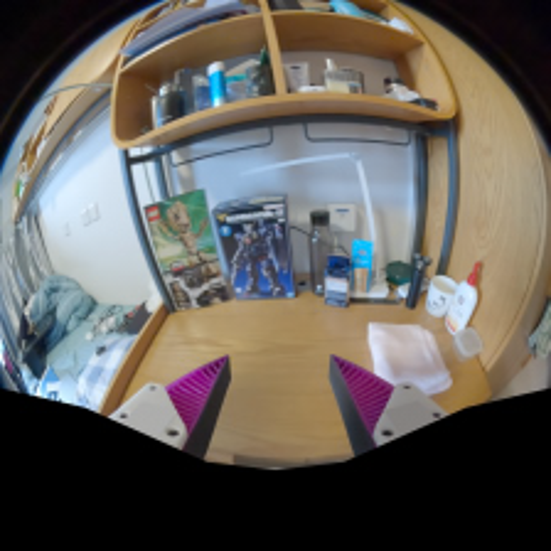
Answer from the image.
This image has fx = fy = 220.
Depth reading at the spot at x=222, y=239, in meters?
Depth: 0.573 m.
Give the depth of the spot at x=281, y=173 relative to the camera. Answer in meters.
About 0.637 m.
Which of these two is further from the camera: the spot at x=239, y=426, the spot at x=166, y=348?
That's the spot at x=166, y=348.
Estimate depth: the spot at x=180, y=129. Answer in meters.
The camera is 0.369 m from the spot at x=180, y=129.
Quick one: the spot at x=151, y=225 or the spot at x=109, y=333, which is farther out from the camera?
The more distant is the spot at x=109, y=333.
What's the spatial distance between the spot at x=151, y=225 and the spot at x=180, y=129, in meters?
My estimate is 0.297 m.
